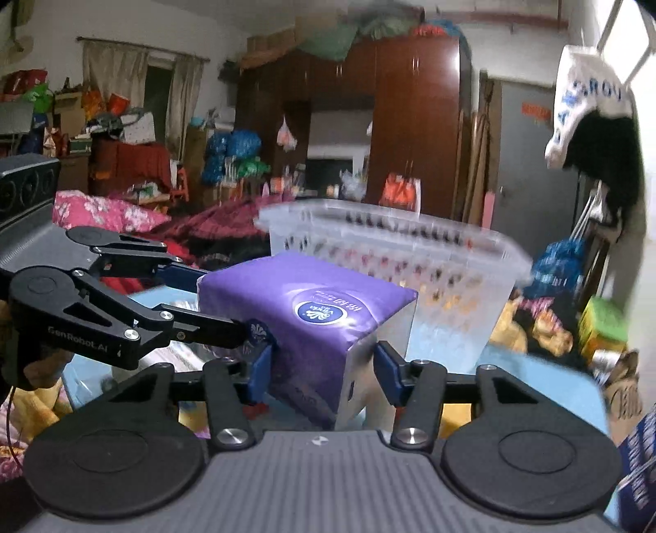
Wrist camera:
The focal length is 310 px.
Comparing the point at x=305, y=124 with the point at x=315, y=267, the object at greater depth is the point at x=305, y=124.
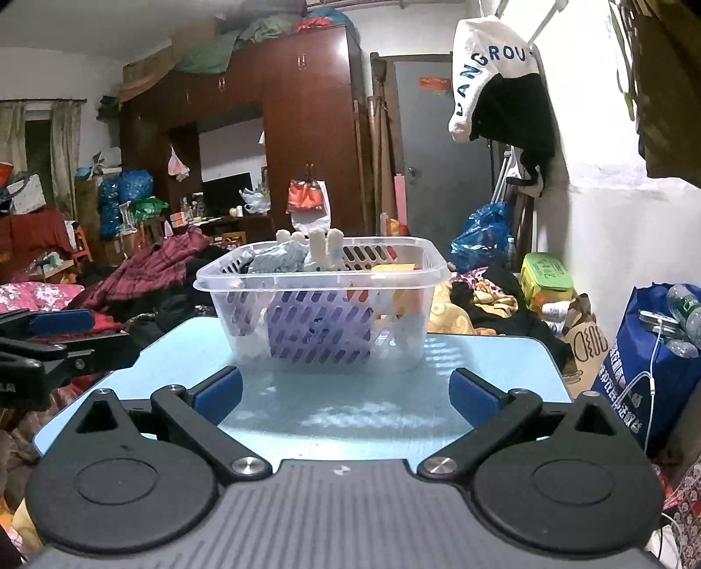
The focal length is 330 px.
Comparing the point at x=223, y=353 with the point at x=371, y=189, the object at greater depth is the point at x=371, y=189.
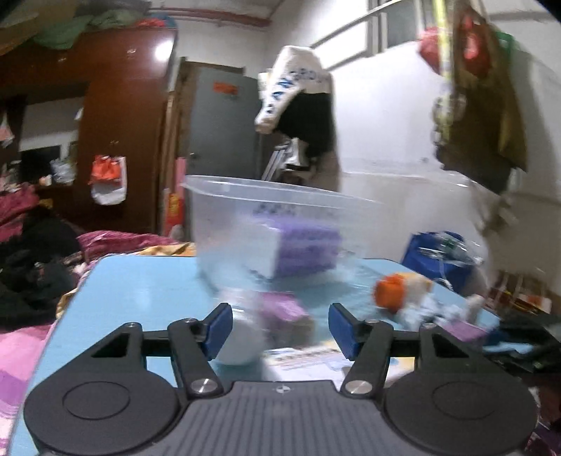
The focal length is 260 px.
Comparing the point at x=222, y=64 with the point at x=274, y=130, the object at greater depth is the point at x=222, y=64.
